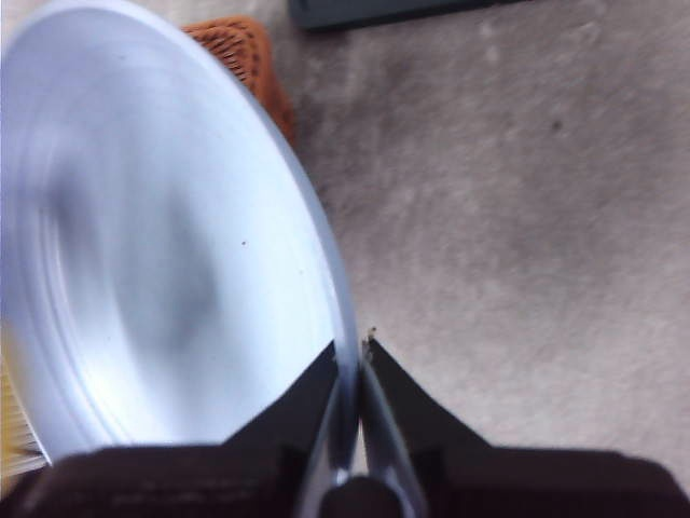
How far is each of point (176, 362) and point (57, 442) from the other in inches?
2.59

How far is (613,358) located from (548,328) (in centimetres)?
3.2

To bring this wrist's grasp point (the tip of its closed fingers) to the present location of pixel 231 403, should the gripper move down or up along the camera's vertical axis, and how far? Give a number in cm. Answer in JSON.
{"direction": "down", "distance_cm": 2.7}

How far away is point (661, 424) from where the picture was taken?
0.712 feet

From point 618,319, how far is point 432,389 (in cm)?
10.5

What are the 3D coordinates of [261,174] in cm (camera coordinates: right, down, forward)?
(-2.7, -2.5, 14.4)

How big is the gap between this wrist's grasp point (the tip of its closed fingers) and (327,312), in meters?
0.014

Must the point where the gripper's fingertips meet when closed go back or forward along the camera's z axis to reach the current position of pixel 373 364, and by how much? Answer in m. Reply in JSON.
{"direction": "back", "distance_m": 0.021}

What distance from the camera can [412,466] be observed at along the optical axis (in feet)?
0.244

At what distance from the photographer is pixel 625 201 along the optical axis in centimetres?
22.9

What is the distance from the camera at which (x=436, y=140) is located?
0.938 ft

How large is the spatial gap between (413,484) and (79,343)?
0.650 ft

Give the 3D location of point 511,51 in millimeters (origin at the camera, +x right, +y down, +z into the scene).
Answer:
(85, -111, 263)

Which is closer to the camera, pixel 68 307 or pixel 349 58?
pixel 68 307

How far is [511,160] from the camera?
260 mm

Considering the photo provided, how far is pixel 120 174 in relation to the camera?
0.615ft

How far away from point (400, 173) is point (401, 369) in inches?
8.08

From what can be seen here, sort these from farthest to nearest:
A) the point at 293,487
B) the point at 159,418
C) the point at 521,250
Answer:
the point at 521,250, the point at 159,418, the point at 293,487

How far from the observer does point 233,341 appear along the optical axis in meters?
0.173

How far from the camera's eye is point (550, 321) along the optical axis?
9.68 inches

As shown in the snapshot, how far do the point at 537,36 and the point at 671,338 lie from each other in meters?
0.163

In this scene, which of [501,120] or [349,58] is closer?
[501,120]

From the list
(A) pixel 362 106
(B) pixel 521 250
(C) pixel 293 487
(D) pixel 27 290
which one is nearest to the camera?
(C) pixel 293 487

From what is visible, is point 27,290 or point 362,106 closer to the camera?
point 27,290

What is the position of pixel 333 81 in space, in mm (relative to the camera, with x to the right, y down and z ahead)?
(-14, -120, 332)

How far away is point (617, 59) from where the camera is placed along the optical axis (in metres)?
0.233

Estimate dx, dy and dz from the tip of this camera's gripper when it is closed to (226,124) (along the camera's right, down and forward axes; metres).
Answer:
(-0.038, -0.066, 0.012)
